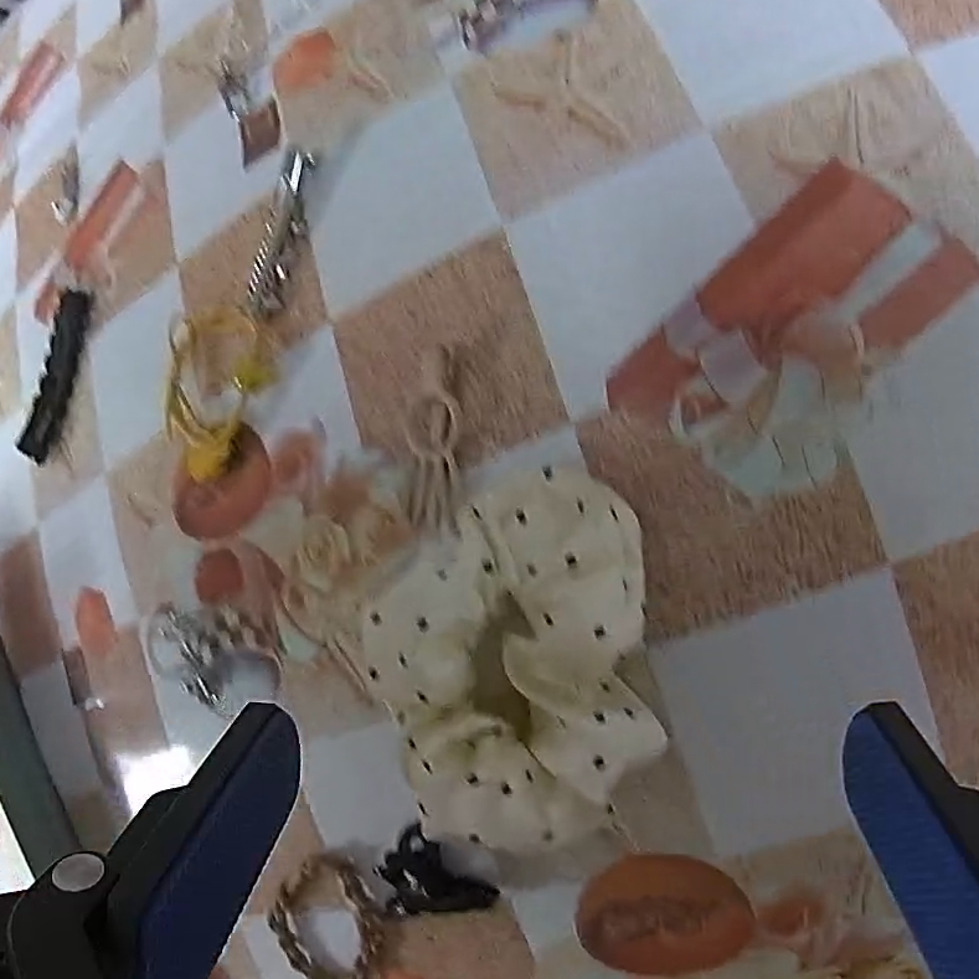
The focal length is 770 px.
The scrunchie appears at a camera distance of 7.3 in.
The black hair clip at pixel <40, 438> appears at a camera distance of 11.5 in.
The real-world width of the scrunchie is close to 2.7 in.
distance from the scrunchie at pixel <495, 645> to the black hair clip at pixel <40, 438> is roughly 10.2 in
